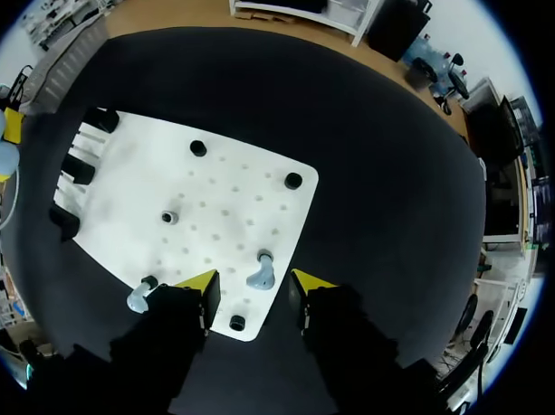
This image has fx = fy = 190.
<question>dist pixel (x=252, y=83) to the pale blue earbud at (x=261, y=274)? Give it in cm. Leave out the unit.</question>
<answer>17.6</answer>
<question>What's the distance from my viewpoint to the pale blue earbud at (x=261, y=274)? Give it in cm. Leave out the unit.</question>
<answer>11.5</answer>
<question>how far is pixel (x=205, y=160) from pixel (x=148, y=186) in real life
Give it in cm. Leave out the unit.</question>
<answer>5.7</answer>
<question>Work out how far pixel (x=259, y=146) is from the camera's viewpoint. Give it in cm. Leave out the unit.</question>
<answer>15.8</answer>
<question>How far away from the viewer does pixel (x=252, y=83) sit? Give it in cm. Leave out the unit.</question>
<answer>16.5</answer>
